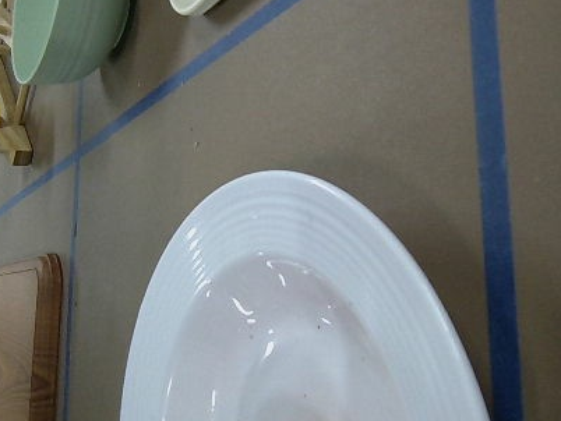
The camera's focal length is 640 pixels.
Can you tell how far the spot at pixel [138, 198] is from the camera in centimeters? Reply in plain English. Roughly 41.9 cm.
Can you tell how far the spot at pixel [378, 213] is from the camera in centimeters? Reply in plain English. Roughly 23.3 cm.
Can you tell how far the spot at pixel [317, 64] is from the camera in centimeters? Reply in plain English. Roughly 27.3 cm.
